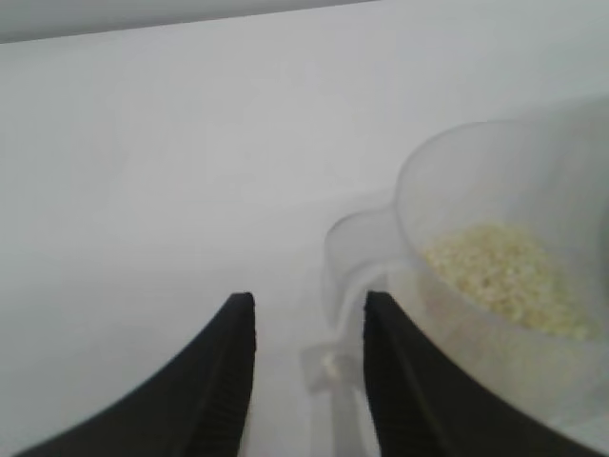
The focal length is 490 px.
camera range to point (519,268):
15.3 cm.
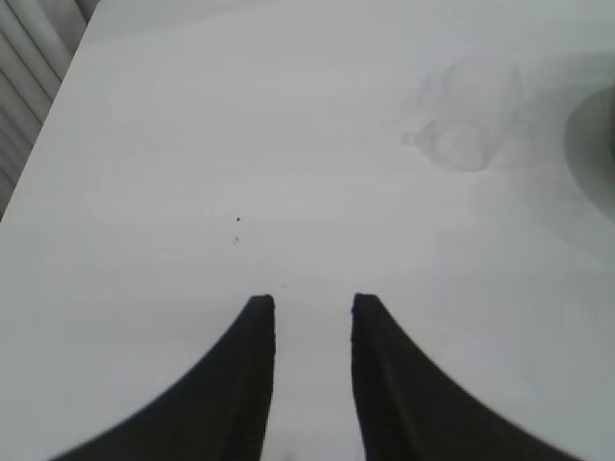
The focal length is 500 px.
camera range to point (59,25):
72.4 cm.
